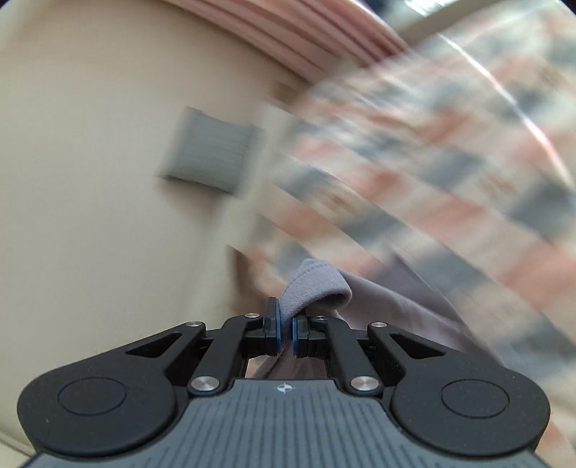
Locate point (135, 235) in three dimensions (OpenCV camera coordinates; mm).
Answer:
(-724, -33, 1135)

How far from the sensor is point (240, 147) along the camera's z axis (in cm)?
126.0

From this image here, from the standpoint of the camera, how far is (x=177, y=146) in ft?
3.838

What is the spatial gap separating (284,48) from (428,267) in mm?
1706

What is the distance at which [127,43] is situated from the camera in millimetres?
1056

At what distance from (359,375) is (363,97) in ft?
3.427

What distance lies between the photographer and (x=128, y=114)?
111.0cm

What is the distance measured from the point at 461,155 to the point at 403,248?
0.277 metres

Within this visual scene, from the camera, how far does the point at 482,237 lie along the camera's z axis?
1.425 feet

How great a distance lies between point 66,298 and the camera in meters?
0.918

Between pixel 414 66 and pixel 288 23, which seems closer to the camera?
pixel 414 66

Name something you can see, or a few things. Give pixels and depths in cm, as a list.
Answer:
- grey ribbed rectangular panel (285, 426): 4.4 cm

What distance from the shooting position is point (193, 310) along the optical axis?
1.091 meters

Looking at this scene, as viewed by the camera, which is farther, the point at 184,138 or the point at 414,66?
the point at 184,138

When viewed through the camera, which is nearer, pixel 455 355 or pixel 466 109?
pixel 455 355

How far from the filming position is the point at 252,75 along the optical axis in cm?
151.1

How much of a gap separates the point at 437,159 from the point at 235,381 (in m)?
0.703

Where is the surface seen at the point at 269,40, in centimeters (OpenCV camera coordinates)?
(-11.8, -135.1, 142.0)
